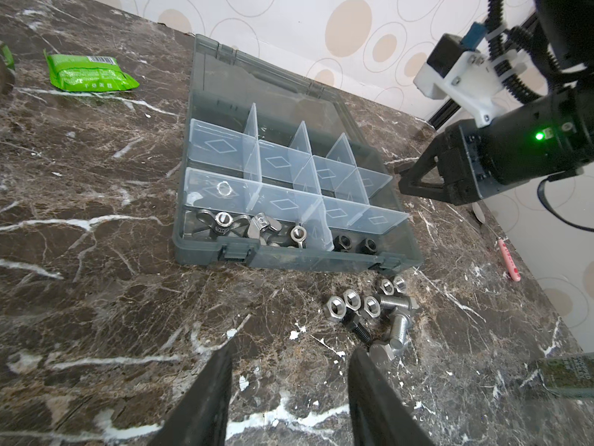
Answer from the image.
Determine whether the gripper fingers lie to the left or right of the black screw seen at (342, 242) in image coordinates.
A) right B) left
B)
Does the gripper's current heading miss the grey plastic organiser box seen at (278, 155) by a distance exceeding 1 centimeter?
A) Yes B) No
A)
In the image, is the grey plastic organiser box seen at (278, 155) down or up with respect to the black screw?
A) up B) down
A)
